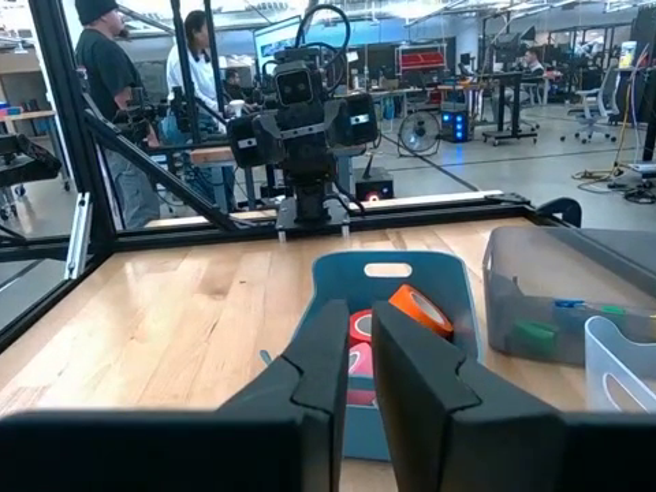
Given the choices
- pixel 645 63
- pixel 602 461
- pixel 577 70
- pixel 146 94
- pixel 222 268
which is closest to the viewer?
pixel 602 461

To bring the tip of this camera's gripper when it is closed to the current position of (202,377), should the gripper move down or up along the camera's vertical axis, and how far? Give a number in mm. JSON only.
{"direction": "down", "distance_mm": 103}

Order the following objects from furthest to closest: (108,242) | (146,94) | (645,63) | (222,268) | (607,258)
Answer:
1. (645,63)
2. (146,94)
3. (108,242)
4. (222,268)
5. (607,258)

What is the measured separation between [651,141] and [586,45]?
136.0cm

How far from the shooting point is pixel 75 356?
455 millimetres

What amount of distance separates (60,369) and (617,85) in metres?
5.385

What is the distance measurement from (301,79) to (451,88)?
484.8cm

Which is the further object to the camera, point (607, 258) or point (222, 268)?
point (222, 268)

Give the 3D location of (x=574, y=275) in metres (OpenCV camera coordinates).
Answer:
(0.262, 0.031, 0.473)

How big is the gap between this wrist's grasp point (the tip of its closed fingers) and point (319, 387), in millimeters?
46

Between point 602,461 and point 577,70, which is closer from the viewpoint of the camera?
point 602,461

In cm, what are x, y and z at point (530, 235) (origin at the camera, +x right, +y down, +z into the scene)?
(21.8, -1.1, 48.0)

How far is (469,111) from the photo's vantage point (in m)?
5.383

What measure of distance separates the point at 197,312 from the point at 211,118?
194.3 centimetres

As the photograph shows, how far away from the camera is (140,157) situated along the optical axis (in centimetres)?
71.0

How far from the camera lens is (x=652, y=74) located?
372.3 centimetres

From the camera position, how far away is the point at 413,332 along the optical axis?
8.6cm

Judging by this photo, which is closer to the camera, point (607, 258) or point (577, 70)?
point (607, 258)

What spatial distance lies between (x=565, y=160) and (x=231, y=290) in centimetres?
542.4

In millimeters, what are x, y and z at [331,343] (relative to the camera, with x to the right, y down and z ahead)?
(1, 18, 80)

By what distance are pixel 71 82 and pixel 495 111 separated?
5.798 m

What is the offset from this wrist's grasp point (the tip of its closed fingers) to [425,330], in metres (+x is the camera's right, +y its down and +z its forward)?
(0.010, -0.002, -0.023)

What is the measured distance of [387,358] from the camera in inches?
3.55

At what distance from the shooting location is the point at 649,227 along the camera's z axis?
10.135 ft

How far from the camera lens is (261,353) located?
0.425m

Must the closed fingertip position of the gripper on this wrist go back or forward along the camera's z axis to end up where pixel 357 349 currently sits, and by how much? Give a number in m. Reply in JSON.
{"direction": "forward", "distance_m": 0.235}

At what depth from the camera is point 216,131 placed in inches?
90.57
